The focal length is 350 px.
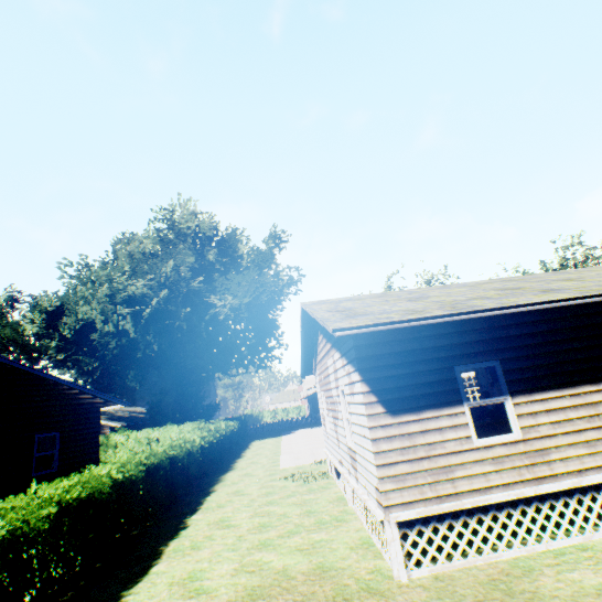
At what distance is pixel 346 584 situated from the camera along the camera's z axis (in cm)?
675

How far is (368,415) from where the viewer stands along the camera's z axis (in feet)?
23.9

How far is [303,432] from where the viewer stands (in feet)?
126

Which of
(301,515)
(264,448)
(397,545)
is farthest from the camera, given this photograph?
(264,448)

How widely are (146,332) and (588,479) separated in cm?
3554

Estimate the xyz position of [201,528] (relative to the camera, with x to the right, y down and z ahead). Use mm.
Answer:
(-3115, 7123, 11418)

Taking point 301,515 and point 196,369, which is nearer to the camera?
point 301,515

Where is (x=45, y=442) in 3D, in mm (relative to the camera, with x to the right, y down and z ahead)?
(-13376, 7417, 19099)

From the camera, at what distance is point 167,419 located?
127 feet

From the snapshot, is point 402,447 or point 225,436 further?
point 225,436

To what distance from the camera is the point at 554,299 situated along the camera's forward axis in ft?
22.2

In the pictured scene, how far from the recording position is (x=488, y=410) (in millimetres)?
17183

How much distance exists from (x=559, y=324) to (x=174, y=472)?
15157 mm

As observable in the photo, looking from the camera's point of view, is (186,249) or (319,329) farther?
(186,249)

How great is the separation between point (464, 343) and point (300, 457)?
17453 mm

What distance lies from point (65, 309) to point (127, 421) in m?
13.2

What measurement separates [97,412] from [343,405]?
14.1 metres

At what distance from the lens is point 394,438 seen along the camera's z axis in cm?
719

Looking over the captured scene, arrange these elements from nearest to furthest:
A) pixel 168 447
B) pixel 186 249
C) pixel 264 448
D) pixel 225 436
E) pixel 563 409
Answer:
pixel 563 409, pixel 168 447, pixel 225 436, pixel 264 448, pixel 186 249

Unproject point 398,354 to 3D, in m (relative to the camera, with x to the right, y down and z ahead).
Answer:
(2.12, 1.15, 7.65)

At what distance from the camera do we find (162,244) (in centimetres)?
4553

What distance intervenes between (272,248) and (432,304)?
1570 inches

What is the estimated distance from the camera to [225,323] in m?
42.1
